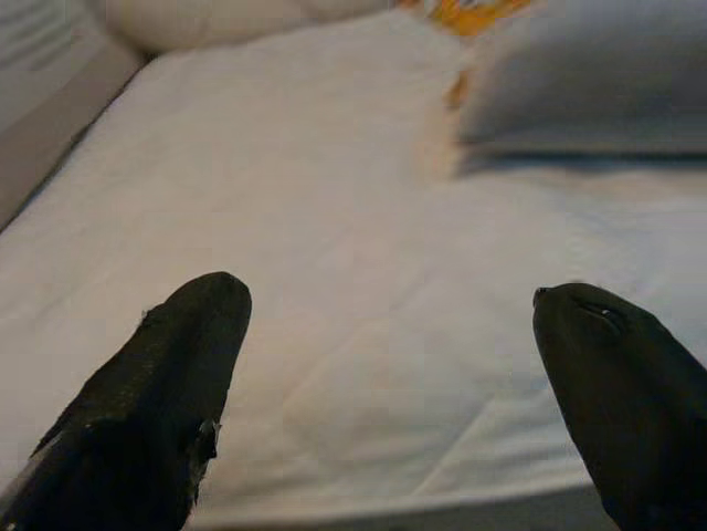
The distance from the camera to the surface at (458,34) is 87.5 cm.
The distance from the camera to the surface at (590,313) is 7.9 cm.
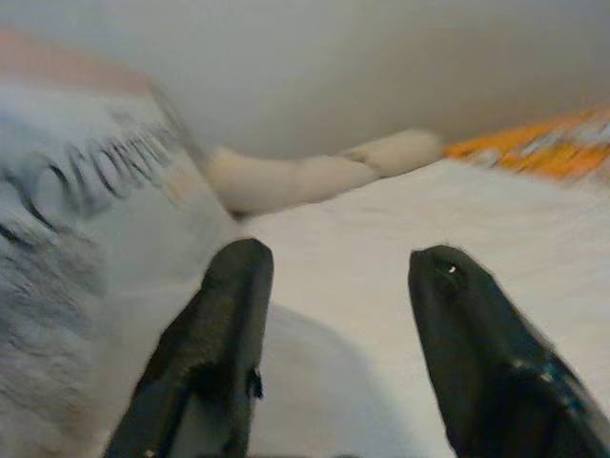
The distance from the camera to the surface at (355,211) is 95.7 cm.
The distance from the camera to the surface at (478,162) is 108.2 cm.
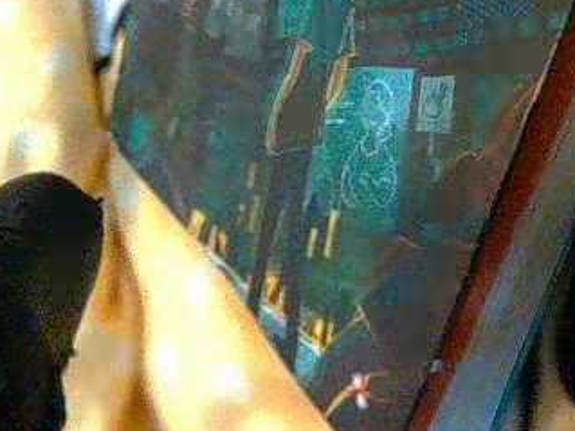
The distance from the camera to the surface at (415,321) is 10.4 cm.
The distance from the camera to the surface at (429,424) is 10.6 cm.
